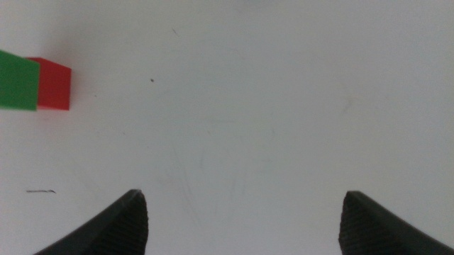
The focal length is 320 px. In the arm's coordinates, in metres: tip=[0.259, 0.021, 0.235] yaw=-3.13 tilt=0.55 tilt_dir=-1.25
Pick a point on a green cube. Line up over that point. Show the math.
Green cube: at (19, 69)
Where the gripper would land: (271, 195)
Error right in the picture ≈ -0.226 m
Error up in the picture ≈ 0.117 m
Picture right, in the arm's axes = (cos(yaw), sin(yaw)) = (cos(-3.13), sin(-3.13)) = (-1.000, -0.012)
Picture up, in the arm's axes = (-sin(yaw), cos(yaw)) = (0.012, -1.000)
Move = error right · picture right + error up · picture up = -0.226 · (-1.000, -0.012) + 0.117 · (0.012, -1.000) = (0.227, -0.114) m
Goal = tip + move = (0.259, 0.021) + (0.227, -0.114) = (0.486, -0.093) m
Length of the move = √(0.227² + (-0.114)²) = 0.254 m
Lined up before the move (within 0.02 m)? 0.254 ≥ 0.02, so no
